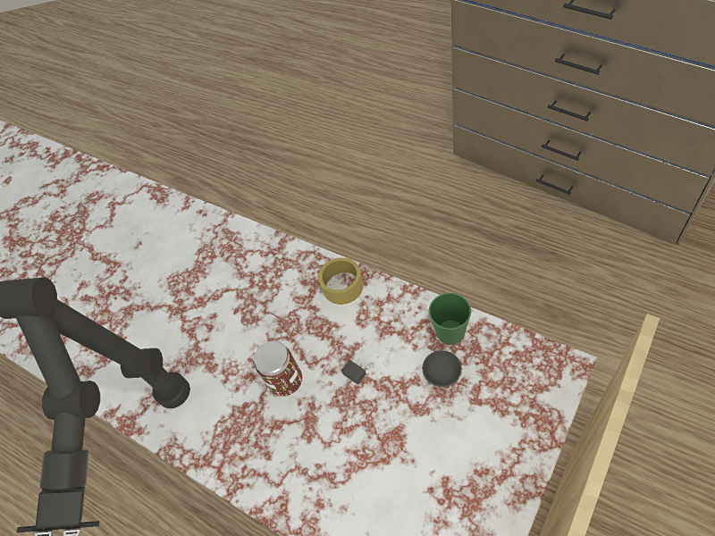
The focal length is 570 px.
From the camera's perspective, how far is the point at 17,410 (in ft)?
6.374

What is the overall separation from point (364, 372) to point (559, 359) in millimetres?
382

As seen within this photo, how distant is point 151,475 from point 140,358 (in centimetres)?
88.8

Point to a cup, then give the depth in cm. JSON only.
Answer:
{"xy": [450, 316], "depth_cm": 118.3}

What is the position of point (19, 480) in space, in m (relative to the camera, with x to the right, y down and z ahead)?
(-1.061, 0.666, 1.802)

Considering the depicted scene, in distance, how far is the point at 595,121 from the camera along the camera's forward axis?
1751mm

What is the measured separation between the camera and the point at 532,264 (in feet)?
6.443

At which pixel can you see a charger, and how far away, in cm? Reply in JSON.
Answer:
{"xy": [354, 371], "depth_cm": 114.2}

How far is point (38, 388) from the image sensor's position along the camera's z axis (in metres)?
1.979

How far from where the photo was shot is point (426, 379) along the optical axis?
1.113m

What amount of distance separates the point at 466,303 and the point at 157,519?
1.175 metres

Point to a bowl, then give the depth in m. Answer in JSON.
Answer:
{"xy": [441, 368], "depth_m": 1.137}

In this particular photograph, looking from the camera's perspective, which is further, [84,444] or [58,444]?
[84,444]

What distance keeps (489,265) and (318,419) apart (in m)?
1.061

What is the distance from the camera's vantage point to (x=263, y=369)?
1070mm

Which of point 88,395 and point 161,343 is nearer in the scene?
point 88,395

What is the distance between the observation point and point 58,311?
81.5cm

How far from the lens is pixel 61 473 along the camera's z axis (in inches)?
31.16

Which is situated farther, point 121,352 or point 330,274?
point 330,274

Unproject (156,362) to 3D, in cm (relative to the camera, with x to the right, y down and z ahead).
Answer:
(-37.4, 17.6, 107.1)
